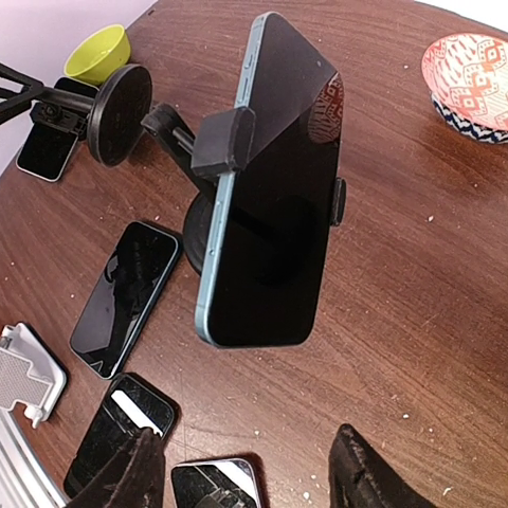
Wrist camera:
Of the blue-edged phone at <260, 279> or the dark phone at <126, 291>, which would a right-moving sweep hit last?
The blue-edged phone

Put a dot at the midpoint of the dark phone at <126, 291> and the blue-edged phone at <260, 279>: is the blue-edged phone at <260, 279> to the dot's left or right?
Right

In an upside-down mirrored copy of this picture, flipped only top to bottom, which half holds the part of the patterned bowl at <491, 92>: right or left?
Right

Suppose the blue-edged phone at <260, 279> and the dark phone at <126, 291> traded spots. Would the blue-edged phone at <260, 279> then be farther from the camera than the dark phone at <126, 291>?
Yes

